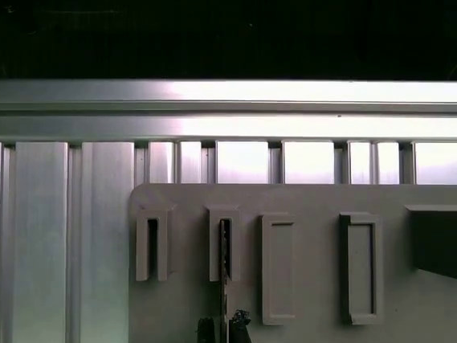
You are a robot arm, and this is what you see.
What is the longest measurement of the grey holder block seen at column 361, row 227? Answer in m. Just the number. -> 0.059
